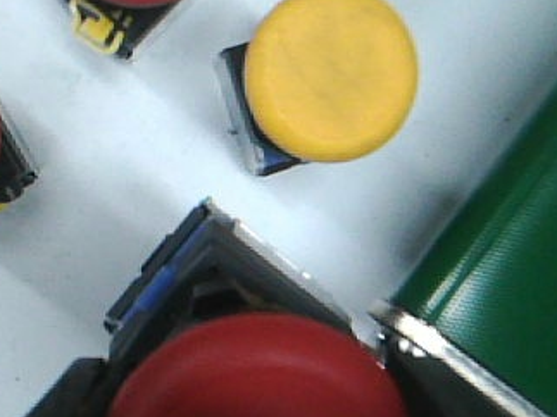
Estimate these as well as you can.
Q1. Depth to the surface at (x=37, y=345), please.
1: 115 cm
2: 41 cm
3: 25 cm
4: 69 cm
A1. 3: 25 cm

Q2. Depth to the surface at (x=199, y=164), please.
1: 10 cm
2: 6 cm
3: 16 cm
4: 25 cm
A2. 4: 25 cm

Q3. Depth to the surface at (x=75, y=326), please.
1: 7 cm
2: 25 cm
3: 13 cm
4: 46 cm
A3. 2: 25 cm

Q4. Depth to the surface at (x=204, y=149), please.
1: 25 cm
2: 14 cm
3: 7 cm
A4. 1: 25 cm

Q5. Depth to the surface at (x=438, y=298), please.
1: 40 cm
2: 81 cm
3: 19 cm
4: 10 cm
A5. 3: 19 cm

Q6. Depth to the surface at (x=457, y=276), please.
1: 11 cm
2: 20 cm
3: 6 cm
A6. 2: 20 cm

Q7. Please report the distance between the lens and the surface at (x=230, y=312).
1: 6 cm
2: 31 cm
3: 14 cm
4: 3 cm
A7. 3: 14 cm

